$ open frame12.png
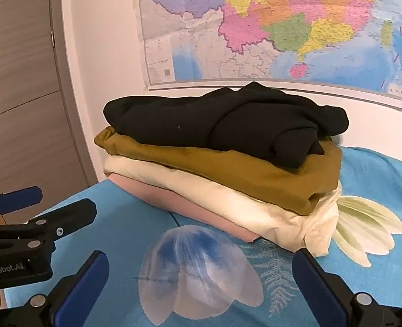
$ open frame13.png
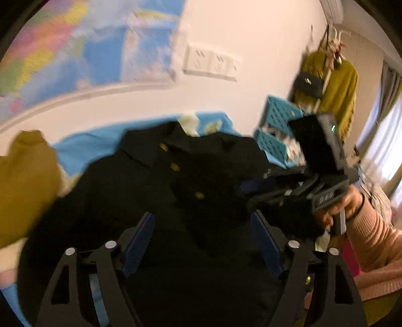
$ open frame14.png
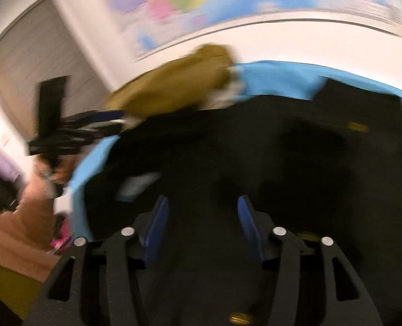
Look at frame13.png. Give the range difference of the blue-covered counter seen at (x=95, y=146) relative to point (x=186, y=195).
5 cm

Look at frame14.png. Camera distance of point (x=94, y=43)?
84 cm

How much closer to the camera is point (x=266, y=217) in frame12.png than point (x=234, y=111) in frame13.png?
42 cm

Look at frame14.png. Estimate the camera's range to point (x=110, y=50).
79 cm

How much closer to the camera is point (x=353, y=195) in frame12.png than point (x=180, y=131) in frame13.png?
13 cm

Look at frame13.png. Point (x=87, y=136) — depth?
30 cm

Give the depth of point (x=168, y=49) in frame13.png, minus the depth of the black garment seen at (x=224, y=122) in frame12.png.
5 cm

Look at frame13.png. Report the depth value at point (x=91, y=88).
25 cm

